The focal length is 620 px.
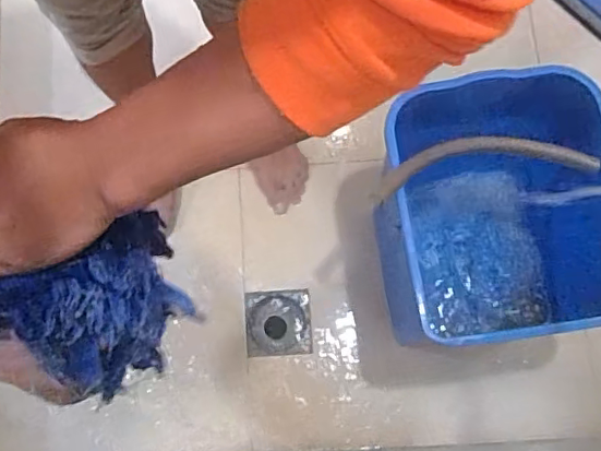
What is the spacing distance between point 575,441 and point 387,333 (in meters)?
0.35

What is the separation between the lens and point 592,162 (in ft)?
2.90

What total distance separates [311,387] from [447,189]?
0.42 m

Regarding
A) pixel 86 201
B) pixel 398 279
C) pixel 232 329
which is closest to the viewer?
pixel 86 201

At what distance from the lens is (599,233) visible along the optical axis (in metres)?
0.89

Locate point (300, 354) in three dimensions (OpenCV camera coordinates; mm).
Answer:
(-1, 228, 1091)

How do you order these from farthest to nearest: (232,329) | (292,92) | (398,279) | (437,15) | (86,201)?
(232,329), (398,279), (86,201), (292,92), (437,15)

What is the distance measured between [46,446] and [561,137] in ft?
3.01

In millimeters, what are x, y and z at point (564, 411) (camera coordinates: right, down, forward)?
(438, 310, 1060)

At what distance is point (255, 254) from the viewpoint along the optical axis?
1135 mm

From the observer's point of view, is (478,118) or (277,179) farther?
(277,179)

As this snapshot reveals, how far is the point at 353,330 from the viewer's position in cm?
110.8

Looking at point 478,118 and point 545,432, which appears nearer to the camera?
point 478,118

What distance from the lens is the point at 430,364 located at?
1.08m

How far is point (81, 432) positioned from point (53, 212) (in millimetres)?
749

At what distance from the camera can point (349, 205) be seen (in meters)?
1.15

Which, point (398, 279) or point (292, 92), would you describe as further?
point (398, 279)

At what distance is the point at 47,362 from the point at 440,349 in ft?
2.70

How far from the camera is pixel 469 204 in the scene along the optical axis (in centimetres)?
112.2

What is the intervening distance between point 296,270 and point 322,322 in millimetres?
105

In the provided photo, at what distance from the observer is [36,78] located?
4.017 ft

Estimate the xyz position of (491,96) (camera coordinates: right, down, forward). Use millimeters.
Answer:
(282, -191, 958)

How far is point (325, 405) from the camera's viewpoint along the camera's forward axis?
1.07m
